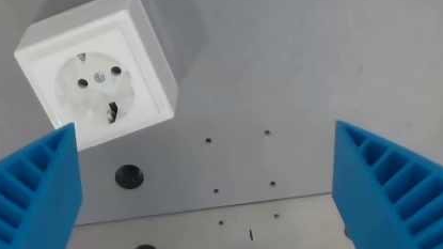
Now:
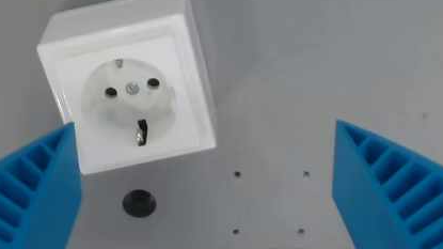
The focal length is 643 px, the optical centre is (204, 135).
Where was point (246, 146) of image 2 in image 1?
[211, 115]
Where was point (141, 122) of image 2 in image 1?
[111, 104]
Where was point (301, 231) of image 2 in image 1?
[273, 183]
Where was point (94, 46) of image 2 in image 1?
[59, 46]
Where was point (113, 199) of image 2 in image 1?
[106, 175]
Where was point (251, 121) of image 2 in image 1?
[211, 93]
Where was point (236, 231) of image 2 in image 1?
[216, 190]
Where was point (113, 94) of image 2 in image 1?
[85, 84]
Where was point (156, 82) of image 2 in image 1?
[118, 69]
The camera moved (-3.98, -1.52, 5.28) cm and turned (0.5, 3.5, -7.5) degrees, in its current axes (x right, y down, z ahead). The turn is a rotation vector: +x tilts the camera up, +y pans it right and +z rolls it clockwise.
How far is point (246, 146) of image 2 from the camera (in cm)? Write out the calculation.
In image 1: (211, 115)
Lens distortion: small
Corrected for the turn = (211, 115) rotated by (-0.5, -3.5, 7.5) degrees = (174, 119)
Disparity in x = 174 - 246 = -72 px
Pixels from centre = 174 - 204 = -30 px
Depth = (focal length * move right - pixels from centre * move ahead) / disparity = (643 * (-3.98) - (-30) * 5.28) / (-72) = (-2559.14 - (-158.4)) / (-72) = -2400.74 / (-72) = 33.3 cm
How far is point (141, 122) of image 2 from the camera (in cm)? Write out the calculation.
In image 1: (111, 104)
Lens distortion: small
Corrected for the turn = (111, 104) rotated by (-0.5, -3.5, 7.5) degrees = (75, 95)
Disparity in x = 75 - 141 = -66 px
Pixels from centre = 75 - 204 = -129 px
Depth = (focal length * move right - pixels from centre * move ahead) / disparity = (643 * (-3.98) - (-129) * 5.28) / (-66) = (-2559.14 - (-681.12)) / (-66) = -1878.02 / (-66) = 28.5 cm
